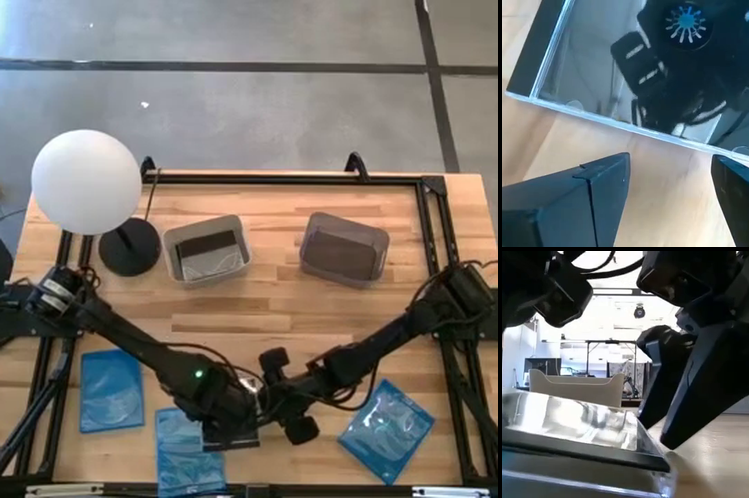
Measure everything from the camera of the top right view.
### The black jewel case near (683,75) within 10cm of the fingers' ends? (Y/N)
Y

